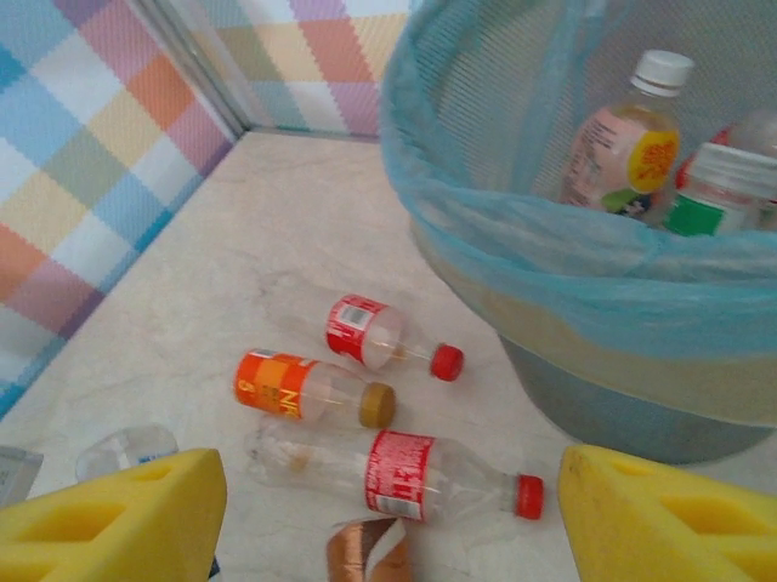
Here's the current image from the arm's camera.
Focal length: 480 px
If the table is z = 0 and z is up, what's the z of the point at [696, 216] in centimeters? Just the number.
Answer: 17.1
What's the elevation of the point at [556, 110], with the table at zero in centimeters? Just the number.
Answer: 18.2
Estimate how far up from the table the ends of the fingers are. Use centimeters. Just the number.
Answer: 31.4
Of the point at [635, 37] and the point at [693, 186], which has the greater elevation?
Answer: point at [635, 37]
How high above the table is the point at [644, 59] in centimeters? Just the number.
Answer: 20.0
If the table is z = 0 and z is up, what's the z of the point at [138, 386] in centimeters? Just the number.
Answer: 0.0
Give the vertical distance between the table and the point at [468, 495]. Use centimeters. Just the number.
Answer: 2.5
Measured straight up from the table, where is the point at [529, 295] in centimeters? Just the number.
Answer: 26.5
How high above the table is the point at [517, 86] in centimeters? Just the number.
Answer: 21.5
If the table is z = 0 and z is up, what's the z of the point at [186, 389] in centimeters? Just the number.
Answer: 0.0
